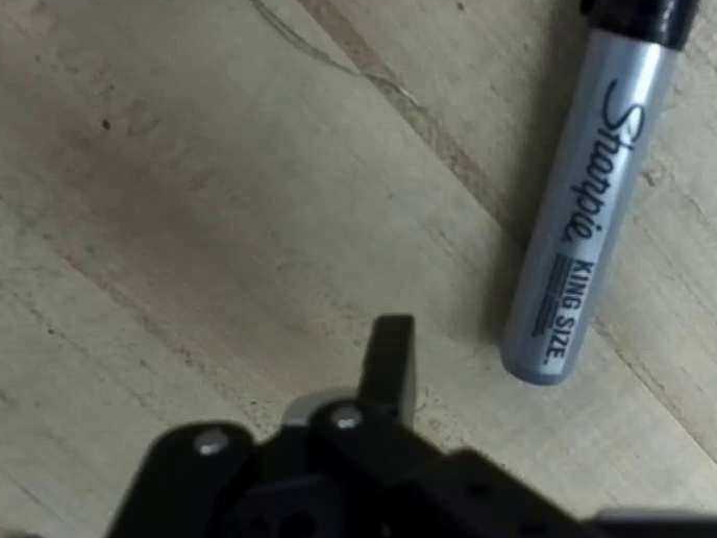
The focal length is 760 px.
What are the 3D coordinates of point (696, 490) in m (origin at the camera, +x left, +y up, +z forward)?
(-0.105, -0.070, 0.227)

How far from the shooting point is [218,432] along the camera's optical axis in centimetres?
11.3

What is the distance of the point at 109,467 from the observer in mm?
246

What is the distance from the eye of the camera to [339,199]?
0.21 metres

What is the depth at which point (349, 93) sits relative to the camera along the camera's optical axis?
19.9cm

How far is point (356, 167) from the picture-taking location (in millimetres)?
205

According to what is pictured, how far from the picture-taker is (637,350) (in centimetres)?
21.3

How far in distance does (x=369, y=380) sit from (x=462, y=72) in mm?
97

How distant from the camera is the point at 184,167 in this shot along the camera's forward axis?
0.21m

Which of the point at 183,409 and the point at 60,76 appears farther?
the point at 183,409

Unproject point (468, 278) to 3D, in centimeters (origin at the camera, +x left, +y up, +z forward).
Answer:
(-3.1, -0.3, 21.2)

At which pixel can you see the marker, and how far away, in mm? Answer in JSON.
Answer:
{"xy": [596, 176], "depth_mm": 175}

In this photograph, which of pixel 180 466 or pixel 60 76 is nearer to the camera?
pixel 180 466

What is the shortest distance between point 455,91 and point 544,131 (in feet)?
0.08

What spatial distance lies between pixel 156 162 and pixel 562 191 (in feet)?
0.35

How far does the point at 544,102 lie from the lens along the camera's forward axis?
19.3 centimetres

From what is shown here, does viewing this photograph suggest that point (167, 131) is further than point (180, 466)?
Yes
